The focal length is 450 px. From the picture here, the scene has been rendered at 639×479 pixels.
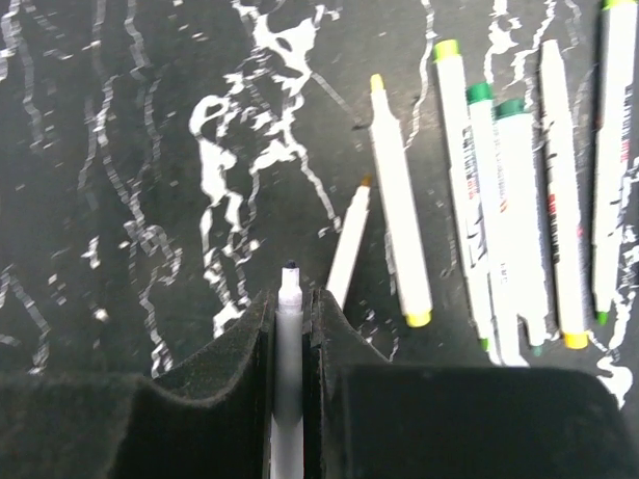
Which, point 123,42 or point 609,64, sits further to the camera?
point 123,42

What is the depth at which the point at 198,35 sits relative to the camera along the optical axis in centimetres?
21.3

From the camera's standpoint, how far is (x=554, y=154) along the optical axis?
0.183 m

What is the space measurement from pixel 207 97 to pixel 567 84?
6.26 inches

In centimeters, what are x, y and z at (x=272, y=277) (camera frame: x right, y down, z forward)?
(-2.3, 1.9, 22.3)

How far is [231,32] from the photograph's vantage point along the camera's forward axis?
210 mm

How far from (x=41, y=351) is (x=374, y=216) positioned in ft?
0.678

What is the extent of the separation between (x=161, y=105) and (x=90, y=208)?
0.221 feet

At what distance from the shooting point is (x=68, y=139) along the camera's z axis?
0.233 metres

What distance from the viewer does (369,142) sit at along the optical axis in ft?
0.673

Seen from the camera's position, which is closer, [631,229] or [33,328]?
[631,229]

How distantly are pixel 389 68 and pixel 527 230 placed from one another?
9.2cm

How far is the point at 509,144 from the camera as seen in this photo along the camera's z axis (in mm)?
186

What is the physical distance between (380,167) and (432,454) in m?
0.176

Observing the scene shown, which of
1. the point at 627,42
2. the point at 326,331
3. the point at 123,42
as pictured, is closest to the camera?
the point at 326,331

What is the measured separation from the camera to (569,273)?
7.43 inches

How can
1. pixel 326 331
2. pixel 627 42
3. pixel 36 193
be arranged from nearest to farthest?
pixel 326 331 < pixel 627 42 < pixel 36 193

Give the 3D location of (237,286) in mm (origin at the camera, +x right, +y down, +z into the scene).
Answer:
(-41, 24, 227)

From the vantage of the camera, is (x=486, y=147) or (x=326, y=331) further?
(x=486, y=147)

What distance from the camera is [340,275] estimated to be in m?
0.210

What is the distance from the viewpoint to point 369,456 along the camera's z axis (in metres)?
0.031

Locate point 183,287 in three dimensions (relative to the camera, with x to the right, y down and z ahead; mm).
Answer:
(-71, 25, 233)

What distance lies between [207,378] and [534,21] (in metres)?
0.191
